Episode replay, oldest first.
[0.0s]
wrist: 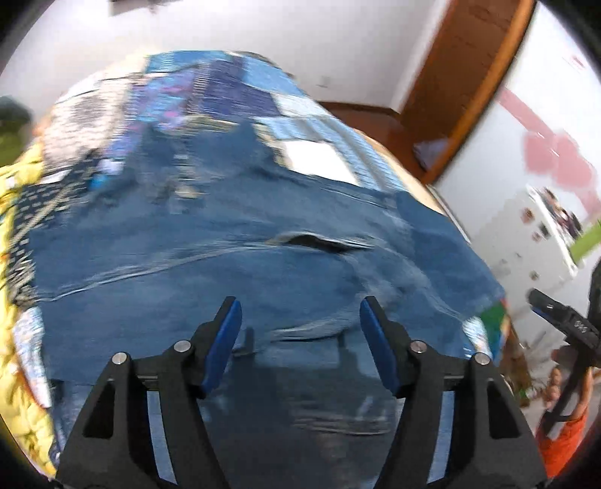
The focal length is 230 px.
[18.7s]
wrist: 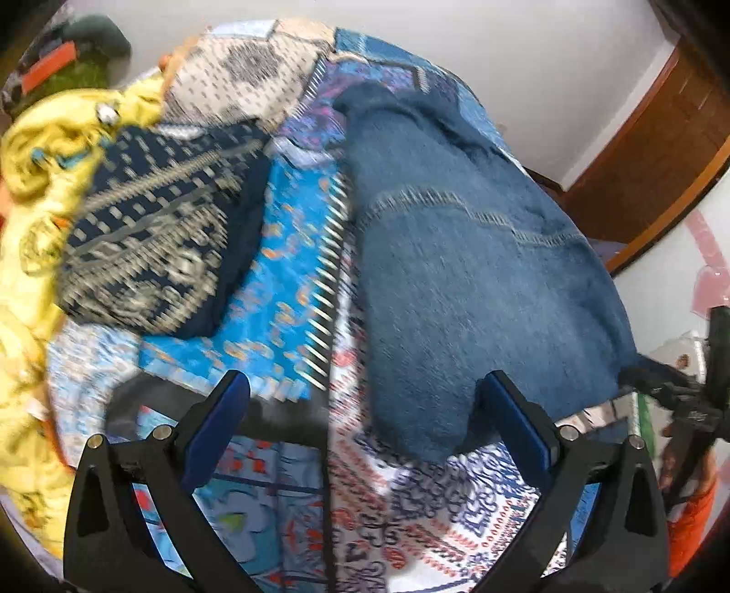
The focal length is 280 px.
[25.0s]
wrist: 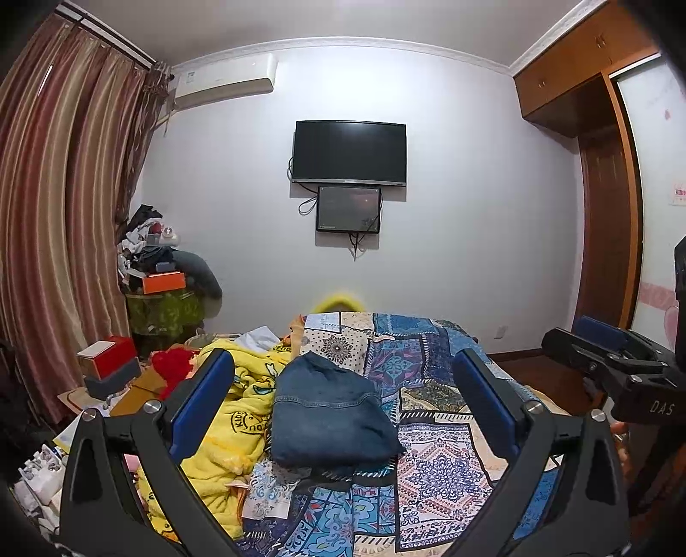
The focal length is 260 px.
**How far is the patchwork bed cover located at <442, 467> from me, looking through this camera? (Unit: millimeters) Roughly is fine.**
363

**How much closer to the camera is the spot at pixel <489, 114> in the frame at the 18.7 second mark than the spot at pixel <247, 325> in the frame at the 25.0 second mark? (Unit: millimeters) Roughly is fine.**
515

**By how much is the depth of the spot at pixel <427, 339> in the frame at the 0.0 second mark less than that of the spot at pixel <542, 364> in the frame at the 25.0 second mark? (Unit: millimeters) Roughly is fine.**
1461

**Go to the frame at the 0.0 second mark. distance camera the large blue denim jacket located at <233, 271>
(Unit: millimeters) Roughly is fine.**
196

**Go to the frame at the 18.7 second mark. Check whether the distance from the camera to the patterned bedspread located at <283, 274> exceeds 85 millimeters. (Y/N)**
Y

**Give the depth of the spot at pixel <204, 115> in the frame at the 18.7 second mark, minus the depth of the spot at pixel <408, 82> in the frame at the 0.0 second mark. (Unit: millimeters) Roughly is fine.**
-1258

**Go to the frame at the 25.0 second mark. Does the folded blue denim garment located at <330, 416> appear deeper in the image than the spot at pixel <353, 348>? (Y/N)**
N

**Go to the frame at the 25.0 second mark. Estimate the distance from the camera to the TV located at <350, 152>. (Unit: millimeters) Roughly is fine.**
1530

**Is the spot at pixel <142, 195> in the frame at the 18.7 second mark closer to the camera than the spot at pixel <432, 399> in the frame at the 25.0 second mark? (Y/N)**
Y

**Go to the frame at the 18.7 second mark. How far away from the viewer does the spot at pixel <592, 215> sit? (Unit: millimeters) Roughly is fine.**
1450

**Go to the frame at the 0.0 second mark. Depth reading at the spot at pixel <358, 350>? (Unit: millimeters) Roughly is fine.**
174

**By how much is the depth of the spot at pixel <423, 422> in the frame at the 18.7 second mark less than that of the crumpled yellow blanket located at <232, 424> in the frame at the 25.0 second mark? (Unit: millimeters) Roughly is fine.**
356

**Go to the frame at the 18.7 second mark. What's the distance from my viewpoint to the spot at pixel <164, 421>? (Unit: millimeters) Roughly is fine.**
152

